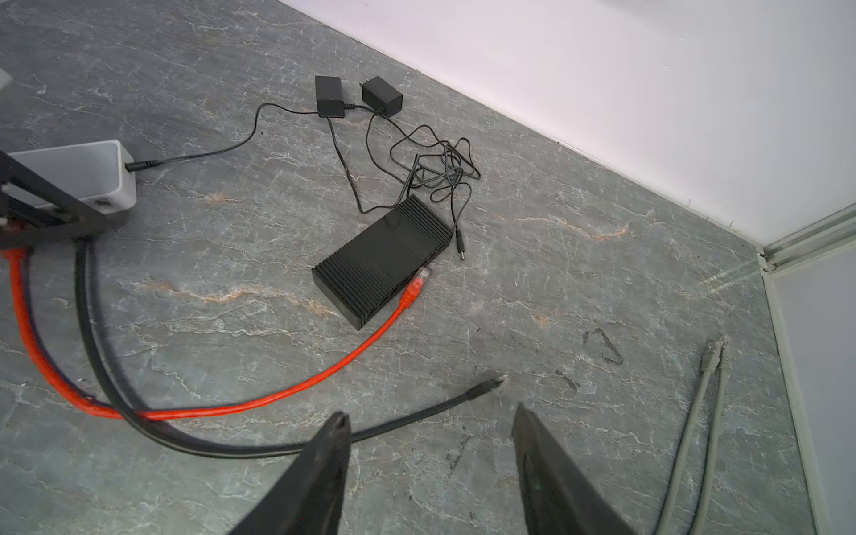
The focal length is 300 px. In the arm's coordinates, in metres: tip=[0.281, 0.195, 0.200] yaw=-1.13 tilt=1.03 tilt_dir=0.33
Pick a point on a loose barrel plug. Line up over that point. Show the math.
Loose barrel plug: at (460, 249)
Spot straight below the gripper: (388, 445)
Error right in the image ≈ 0.071 m
Error up in the image ≈ 0.185 m
Image right, in the arm's axes = (cos(yaw), sin(yaw)) = (cos(-1.13), sin(-1.13)) = (0.427, -0.904)
Image up, in the arm's axes = (-sin(yaw), cos(yaw)) = (0.904, 0.427)
Move = error right × image right + error up × image up = 0.071 × (0.427, -0.904) + 0.185 × (0.904, 0.427) = (0.198, 0.015) m
New position = tip + move = (0.281, 0.195) + (0.198, 0.015) = (0.479, 0.210) m
Distance to move = √(0.198² + 0.015²) = 0.199 m
Lined up to begin with (within 0.02 m)? 0.199 ≥ 0.02, so no
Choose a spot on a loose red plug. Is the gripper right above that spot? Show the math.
Loose red plug: at (417, 282)
Spot straight below the gripper: (388, 445)
Error right in the image ≈ 0.020 m
Error up in the image ≈ 0.139 m
Image right, in the arm's axes = (cos(yaw), sin(yaw)) = (cos(-1.13), sin(-1.13)) = (0.427, -0.904)
Image up, in the arm's axes = (-sin(yaw), cos(yaw)) = (0.904, 0.427)
Move = error right × image right + error up × image up = 0.020 × (0.427, -0.904) + 0.139 × (0.904, 0.427) = (0.134, 0.041) m
New position = tip + move = (0.281, 0.195) + (0.134, 0.041) = (0.415, 0.236) m
Distance to move = √(0.134² + 0.041²) = 0.140 m
Lined up (within 0.02 m)? 0.140 ≥ 0.02, so no
